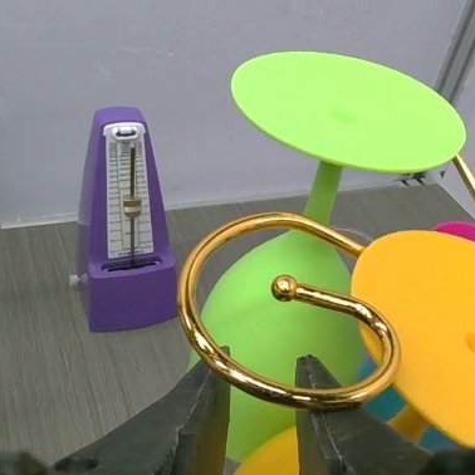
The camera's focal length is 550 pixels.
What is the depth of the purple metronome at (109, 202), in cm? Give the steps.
True size ≈ 20.0 cm
Edges: (93, 119), (135, 328)
Size in pixels = √((135 − 93)² + (328 − 119)²) = 213 px
Distance = focal length × true size ÷ size in pixels = 550 × 20.0 ÷ 213 = 51.6 cm
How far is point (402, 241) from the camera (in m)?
0.144
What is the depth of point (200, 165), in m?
0.750
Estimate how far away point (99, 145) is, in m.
0.440
